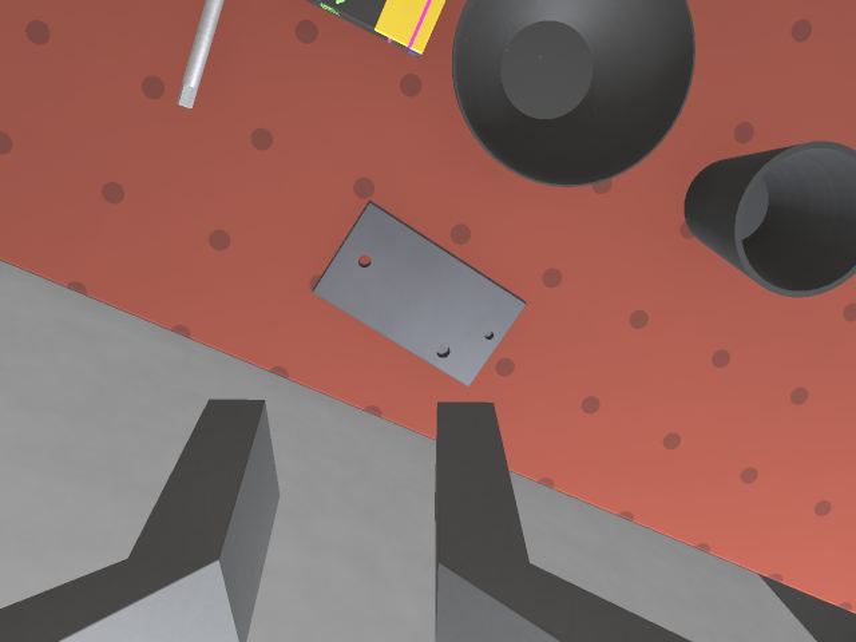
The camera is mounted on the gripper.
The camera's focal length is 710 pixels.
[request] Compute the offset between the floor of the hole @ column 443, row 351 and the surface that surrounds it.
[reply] 0.3 inches.
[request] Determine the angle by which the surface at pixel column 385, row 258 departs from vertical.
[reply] 90°.
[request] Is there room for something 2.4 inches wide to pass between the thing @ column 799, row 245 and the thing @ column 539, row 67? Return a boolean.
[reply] False
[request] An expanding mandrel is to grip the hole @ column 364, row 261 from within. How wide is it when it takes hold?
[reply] 0.3 inches.
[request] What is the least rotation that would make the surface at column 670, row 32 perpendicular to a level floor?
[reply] 17°.
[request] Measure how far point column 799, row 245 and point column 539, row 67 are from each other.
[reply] 6.3 inches.
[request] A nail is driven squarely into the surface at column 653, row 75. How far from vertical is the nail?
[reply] 60°.
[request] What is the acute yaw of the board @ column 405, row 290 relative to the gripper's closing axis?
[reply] 33°.
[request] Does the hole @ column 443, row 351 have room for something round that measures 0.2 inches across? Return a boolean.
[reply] True
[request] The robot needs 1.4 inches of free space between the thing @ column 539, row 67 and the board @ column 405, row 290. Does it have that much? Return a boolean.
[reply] True
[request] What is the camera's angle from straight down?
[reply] 16°.
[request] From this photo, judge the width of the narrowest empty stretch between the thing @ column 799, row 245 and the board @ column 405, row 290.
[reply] 3.8 inches.
